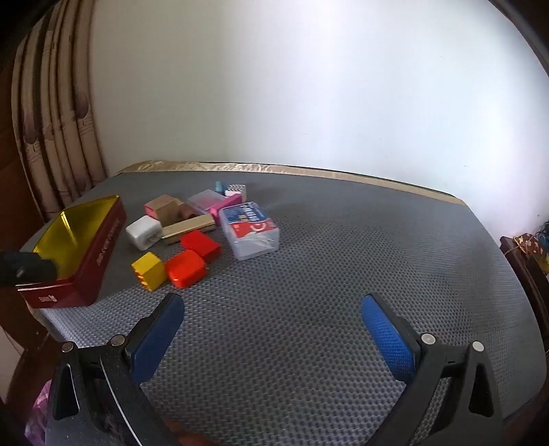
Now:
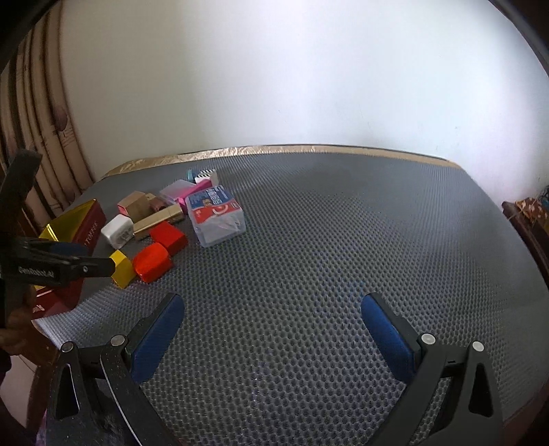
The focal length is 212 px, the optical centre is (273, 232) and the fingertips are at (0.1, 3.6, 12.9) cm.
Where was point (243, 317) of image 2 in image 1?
[270, 325]
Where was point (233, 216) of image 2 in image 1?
[269, 234]
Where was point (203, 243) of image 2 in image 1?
[238, 256]
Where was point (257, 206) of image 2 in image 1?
[290, 227]
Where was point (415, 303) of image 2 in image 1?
[419, 317]
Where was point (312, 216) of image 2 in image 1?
[339, 239]
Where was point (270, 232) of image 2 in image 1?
[301, 252]
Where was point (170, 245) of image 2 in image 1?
[205, 254]
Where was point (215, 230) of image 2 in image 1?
[252, 246]
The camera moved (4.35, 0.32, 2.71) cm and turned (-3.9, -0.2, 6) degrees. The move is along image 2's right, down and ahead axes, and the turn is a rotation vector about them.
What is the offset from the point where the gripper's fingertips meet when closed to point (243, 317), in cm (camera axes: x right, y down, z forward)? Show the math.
Match in image 1: (270, 325)
Lens distortion: too large to triangulate
Estimated depth: about 18.9 cm
Right of the camera: about -2.9 cm
Down from the camera: about 8.2 cm
From the fingertips = (right, down, depth) - fingertips = (-2.9, 8.2, 18.9) - (0.1, 3.6, 12.9) = (-3.0, 4.6, 6.0) cm
Between the fingers? no
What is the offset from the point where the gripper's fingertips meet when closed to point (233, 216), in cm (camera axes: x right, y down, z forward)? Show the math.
Match in image 1: (269, 234)
Lens distortion: small
Corrected for the turn = (269, 234) rotated by (3.9, 0.2, -6) degrees = (269, 220)
Shift in x = 269 - 233 = 36 px
Pixels from centre = 269 - 273 = -4 px
Depth = (focal length * move right - pixels from centre * move ahead) / shift = (212 * 4.35 - (-4) * 2.71) / 36 = (922.2 - (-10.84)) / 36 = 933.04 / 36 = 25.9 cm
Right of the camera = (x - centre x) * depth / focal length = (233 - 273) * 25.9 / 212 = -4.9 cm
Down from the camera = (y - centre y) * depth / focal length = (216 - 232) * 25.9 / 212 = -2.0 cm
From the fingertips = (right, down, depth) - fingertips = (-4.9, -2.0, 25.9) - (0.1, 3.6, 12.9) = (-5.0, -5.6, 13.0) cm
Between the fingers? no
